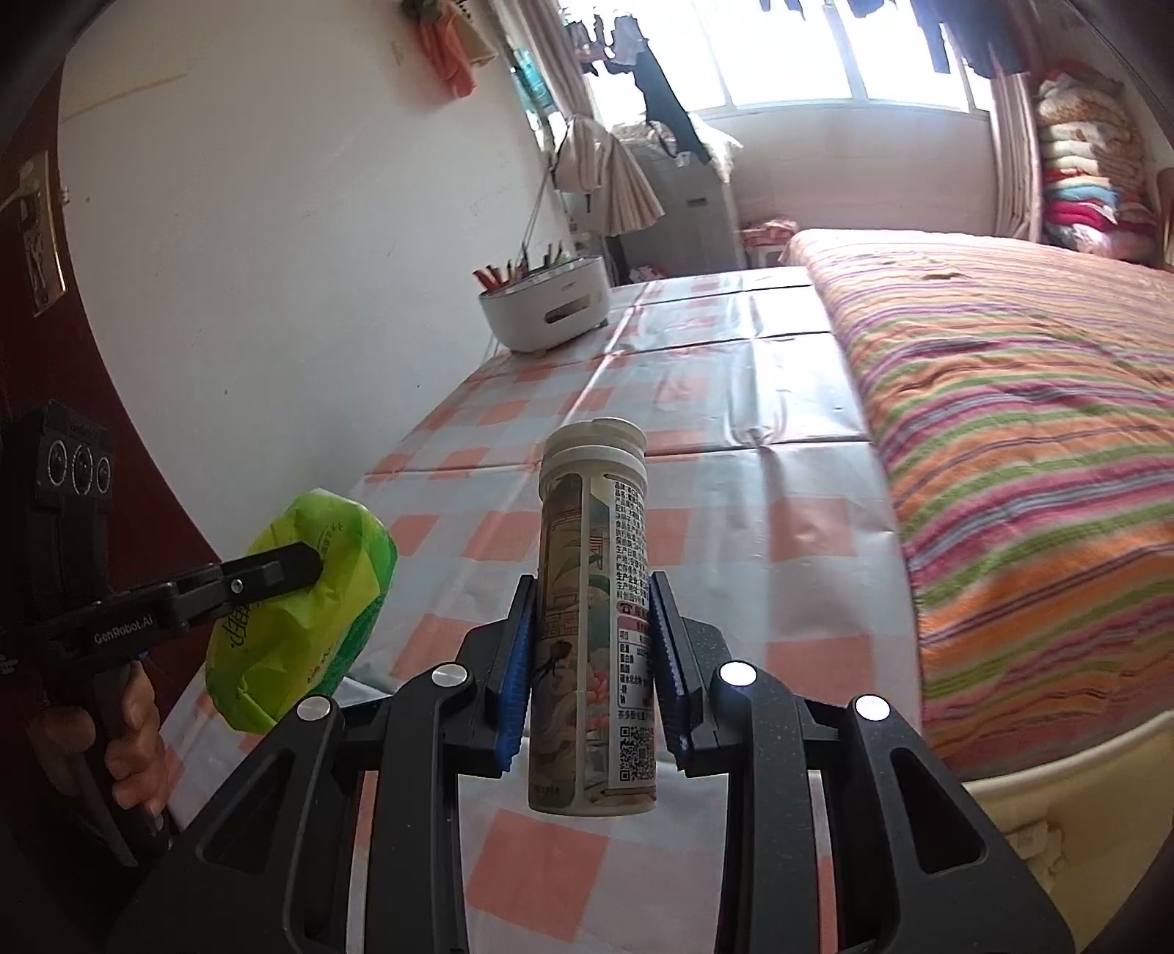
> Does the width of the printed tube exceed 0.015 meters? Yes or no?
yes
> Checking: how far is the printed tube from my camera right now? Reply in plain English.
It's roughly 0.100 meters from the lens.
